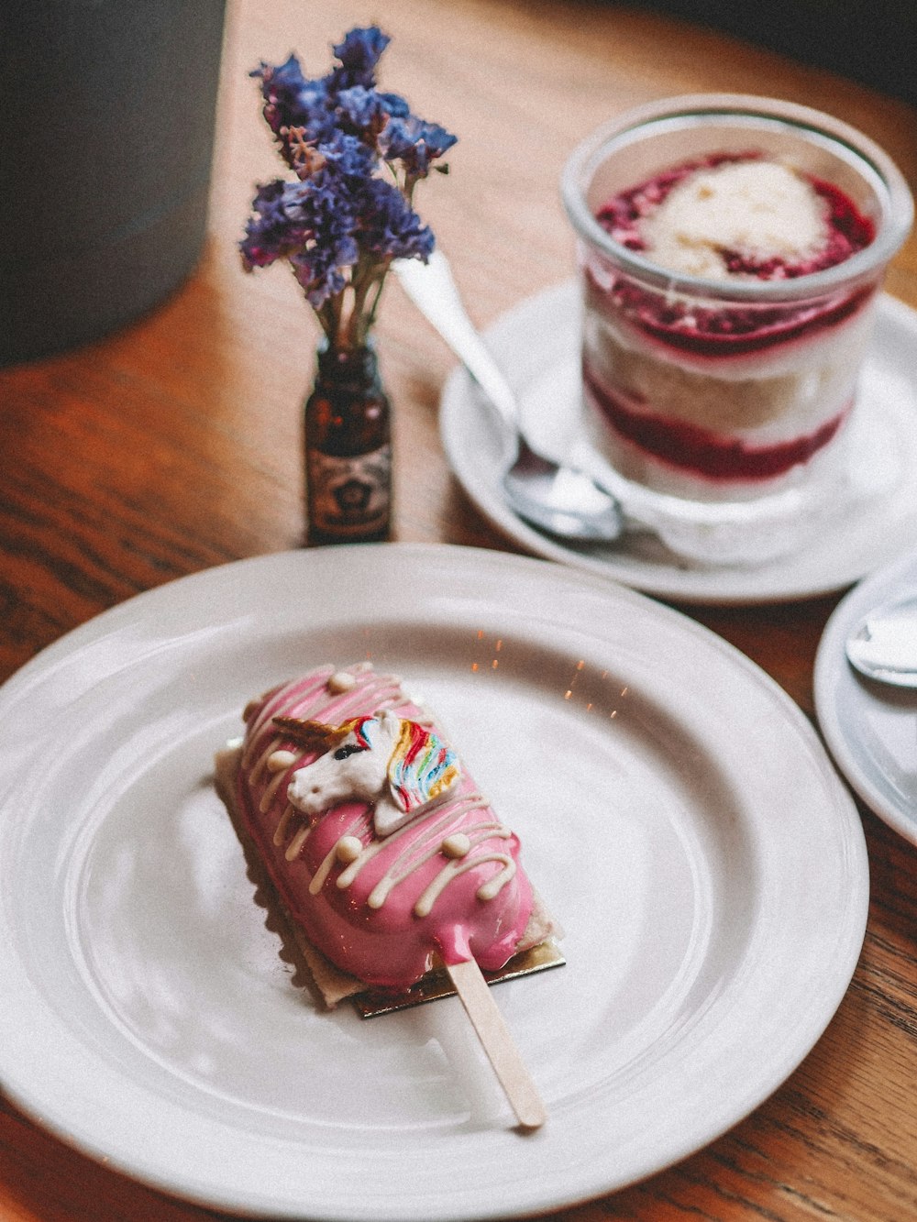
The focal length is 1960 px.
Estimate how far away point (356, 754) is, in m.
0.49
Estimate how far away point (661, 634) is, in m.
0.56
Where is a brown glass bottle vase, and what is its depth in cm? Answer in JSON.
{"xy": [348, 448], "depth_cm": 57.4}
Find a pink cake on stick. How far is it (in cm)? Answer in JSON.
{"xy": [381, 852], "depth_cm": 48.3}
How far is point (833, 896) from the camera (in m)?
0.49
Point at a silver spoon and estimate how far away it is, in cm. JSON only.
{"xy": [527, 468], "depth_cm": 62.5}
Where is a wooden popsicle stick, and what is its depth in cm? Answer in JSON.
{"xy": [498, 1042], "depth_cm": 46.3}
